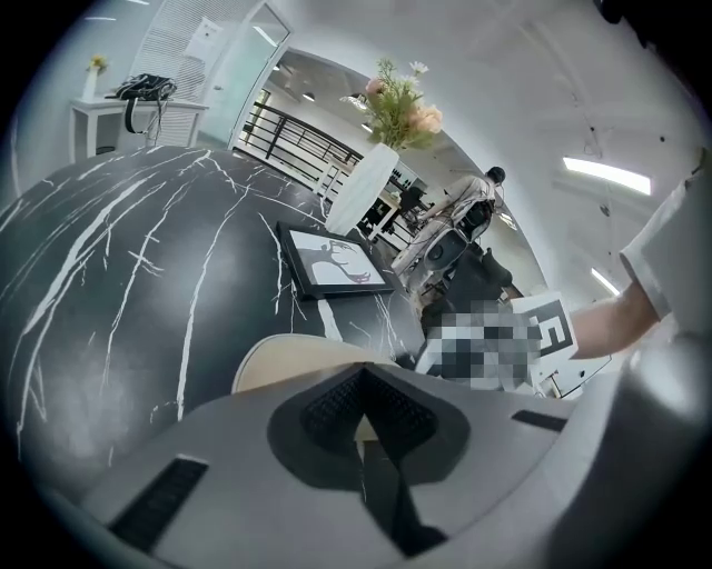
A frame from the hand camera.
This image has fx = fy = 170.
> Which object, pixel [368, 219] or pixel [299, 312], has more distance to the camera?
pixel [368, 219]
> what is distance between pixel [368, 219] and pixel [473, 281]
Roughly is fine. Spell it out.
one thousand six hundred fifty-three millimetres
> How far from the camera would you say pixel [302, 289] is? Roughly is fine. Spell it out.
two hundred millimetres
